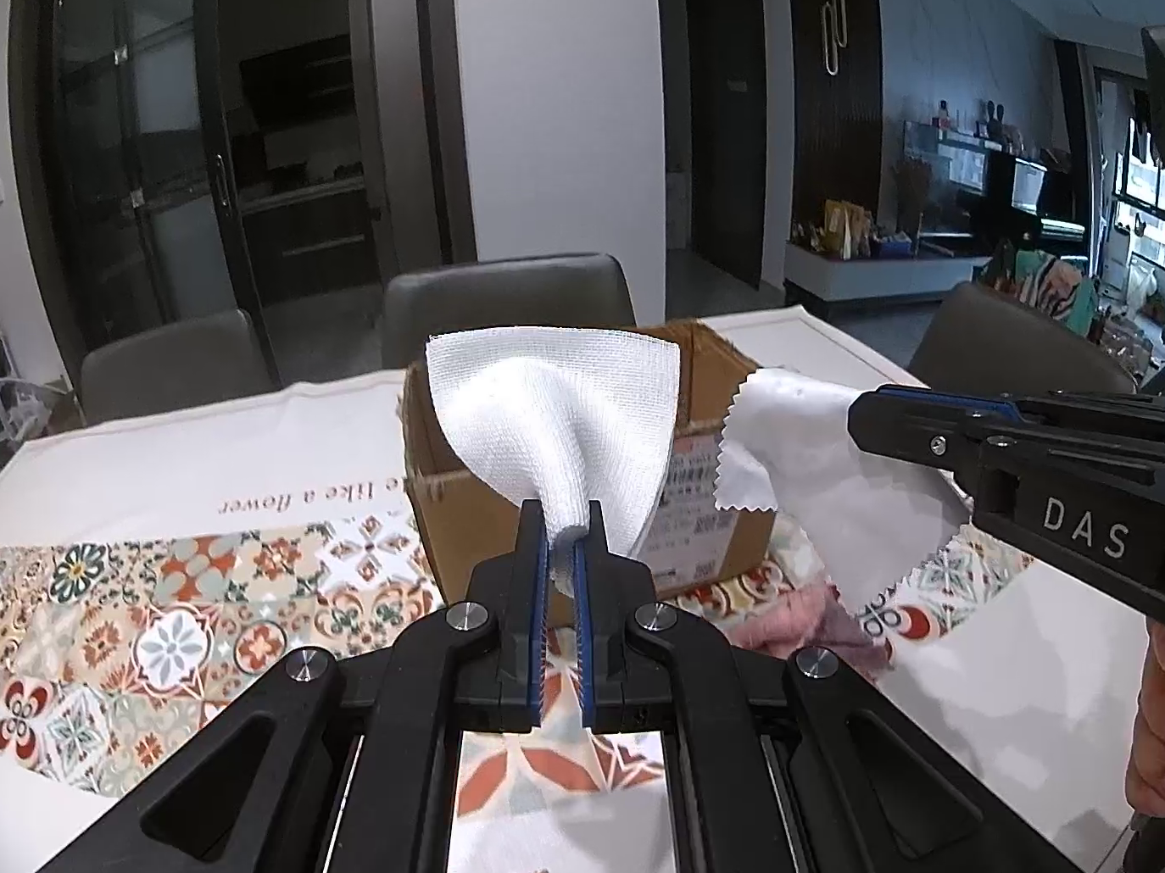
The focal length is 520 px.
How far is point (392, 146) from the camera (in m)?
1.42
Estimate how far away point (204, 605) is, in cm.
33.8
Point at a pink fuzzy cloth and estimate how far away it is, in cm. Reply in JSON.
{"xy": [808, 616], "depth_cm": 26.2}
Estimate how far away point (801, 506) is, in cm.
15.7
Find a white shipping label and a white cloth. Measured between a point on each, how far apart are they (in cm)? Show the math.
White shipping label: at (685, 543), depth ≈ 31.5 cm
White cloth: at (563, 417), depth ≈ 13.7 cm
Offset in the image plane ≈ 12.2 cm
Depth offset = 31.5 − 13.7 = 17.8 cm
Distance = √(offset in the image plane² + depth offset²) = √(12.2² + 17.8²) = 21.6 cm
